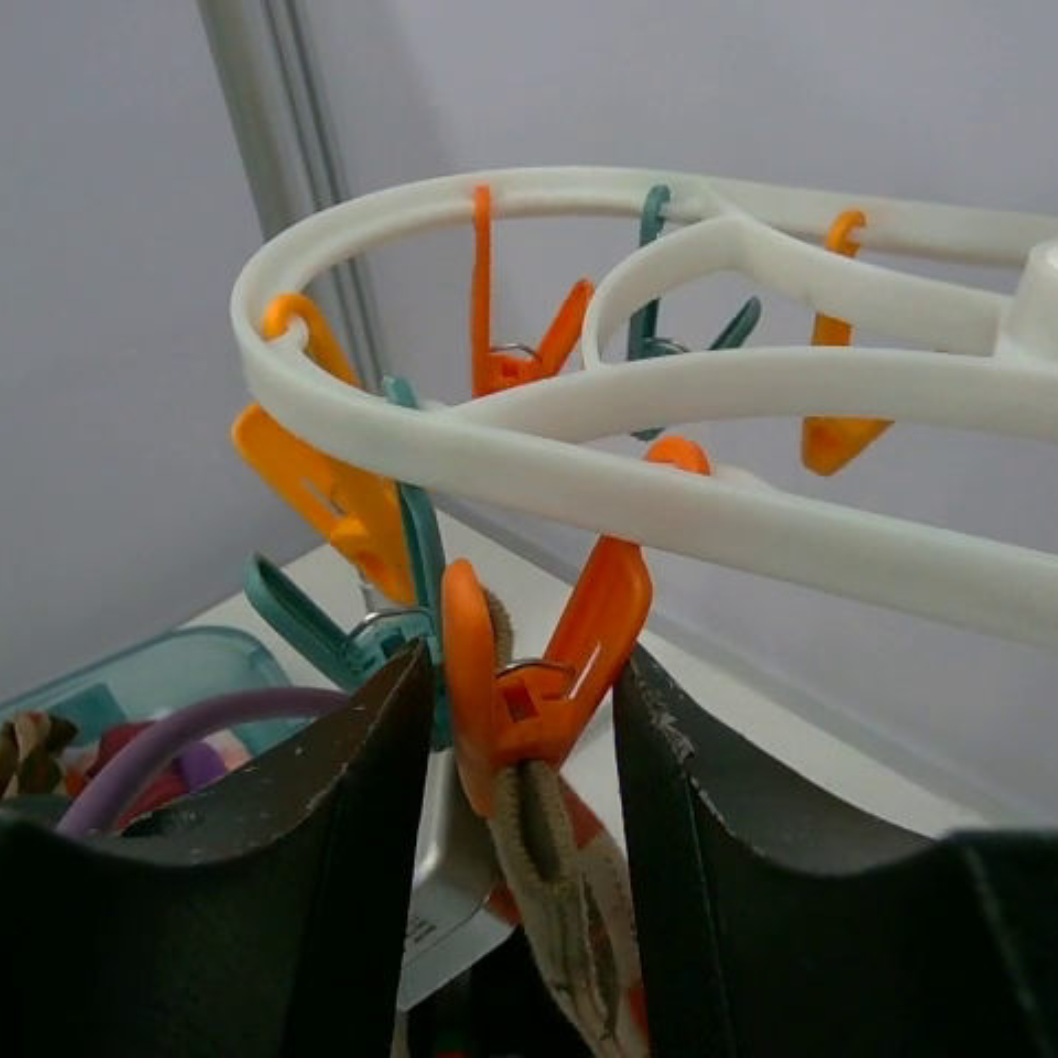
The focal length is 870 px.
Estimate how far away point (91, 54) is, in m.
0.69
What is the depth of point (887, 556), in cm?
10.7
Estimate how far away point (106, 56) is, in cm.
70.4
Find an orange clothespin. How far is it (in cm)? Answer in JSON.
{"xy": [525, 710], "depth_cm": 13.7}
